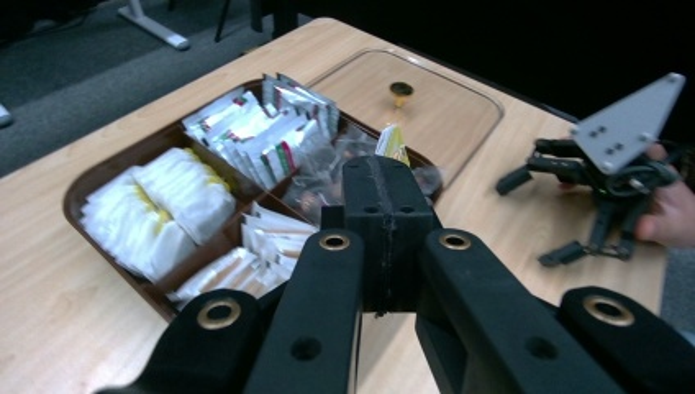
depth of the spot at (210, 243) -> Looks like 0.289 m.
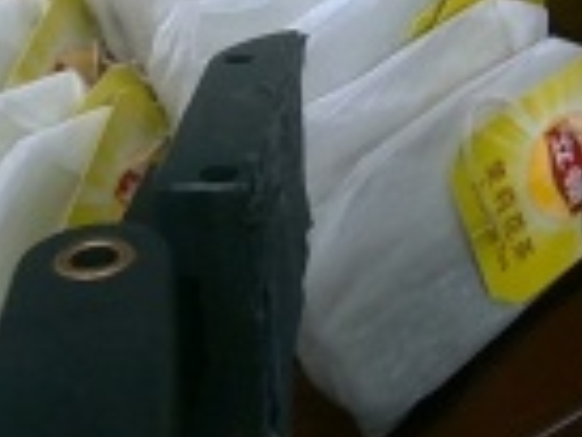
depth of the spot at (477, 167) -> Looks like 0.123 m.
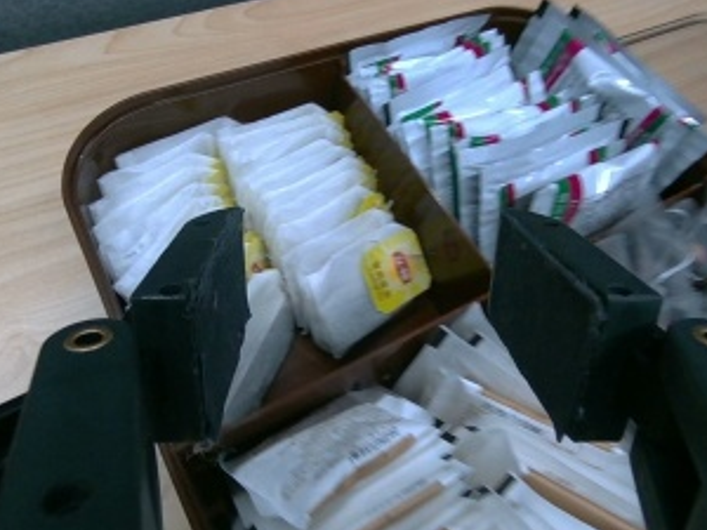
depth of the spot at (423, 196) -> Looks like 0.212 m.
